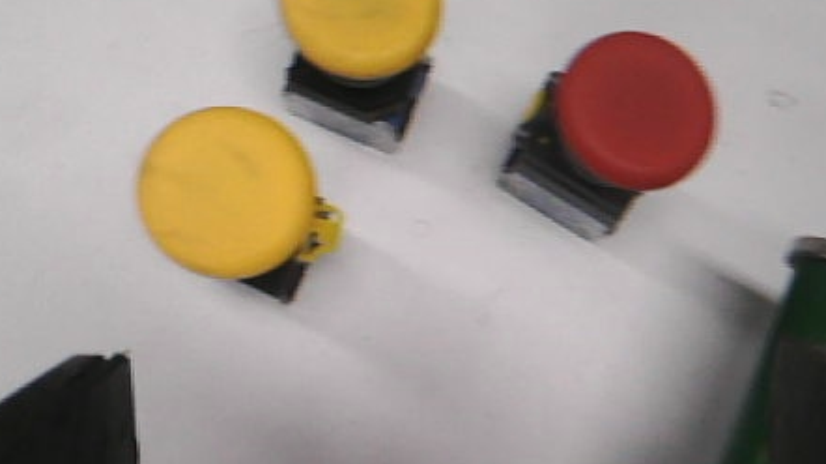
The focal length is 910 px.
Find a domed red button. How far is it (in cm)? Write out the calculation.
Position in the image: (634, 109)
Edge pixels: (572, 64), (699, 159)
Span in the image = √((699 − 572)² + (159 − 64)²) = 159 px
Real span ≈ 3.7 cm
Distance from the camera = focal length × real span ÷ span in the image = 910 × 3.7 ÷ 159 = 21.2 cm
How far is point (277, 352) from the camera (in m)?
0.27
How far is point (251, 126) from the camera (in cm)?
20.4
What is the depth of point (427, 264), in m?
0.28
